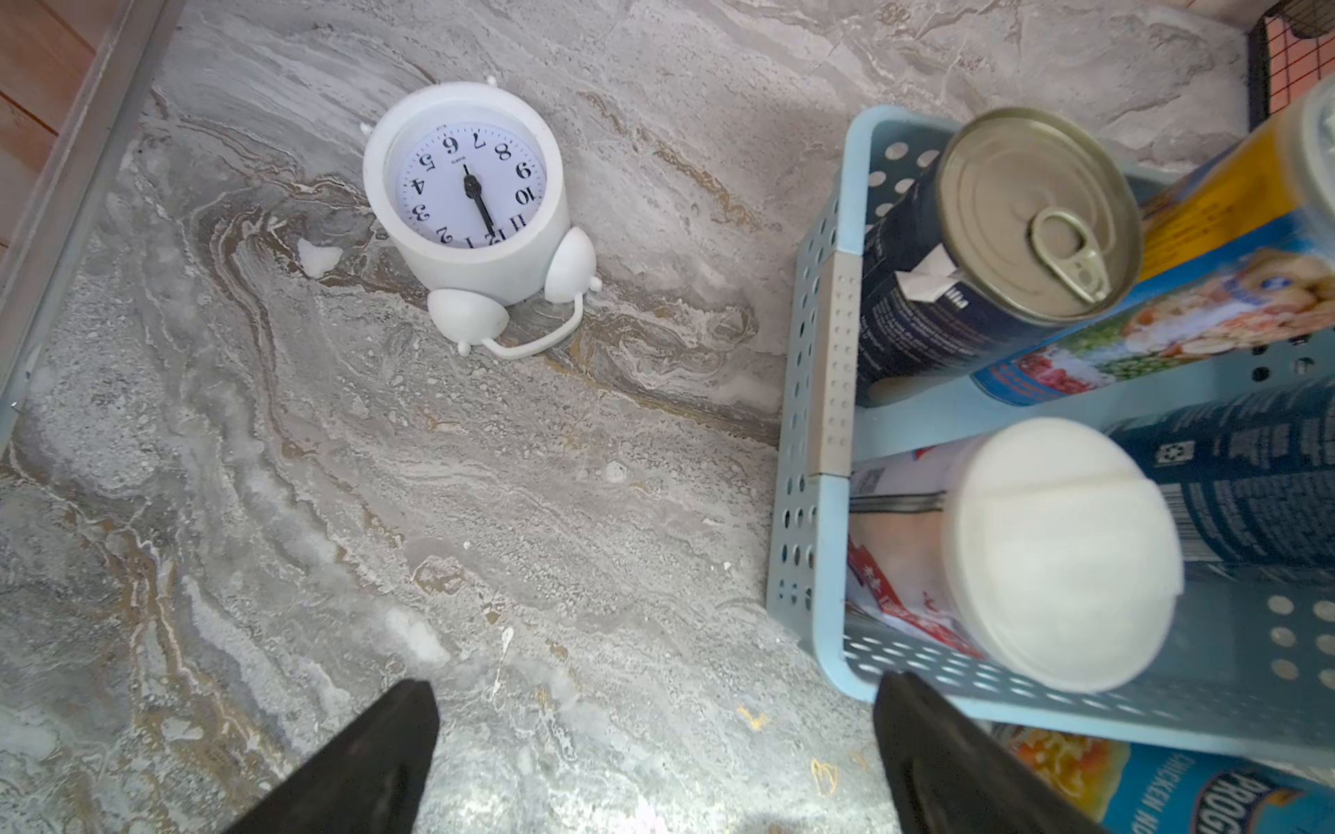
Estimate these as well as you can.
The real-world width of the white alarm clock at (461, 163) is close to 7.7 cm.
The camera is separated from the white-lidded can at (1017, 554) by 11.9 cm.
